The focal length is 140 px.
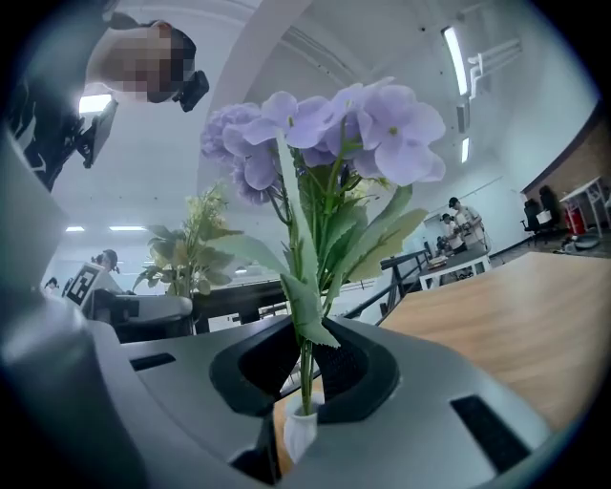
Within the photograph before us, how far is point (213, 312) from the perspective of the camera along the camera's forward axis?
349 millimetres

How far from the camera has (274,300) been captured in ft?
1.56

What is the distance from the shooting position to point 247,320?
409 mm

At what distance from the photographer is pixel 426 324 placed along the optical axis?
0.35 m

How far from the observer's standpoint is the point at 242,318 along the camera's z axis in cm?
40.0
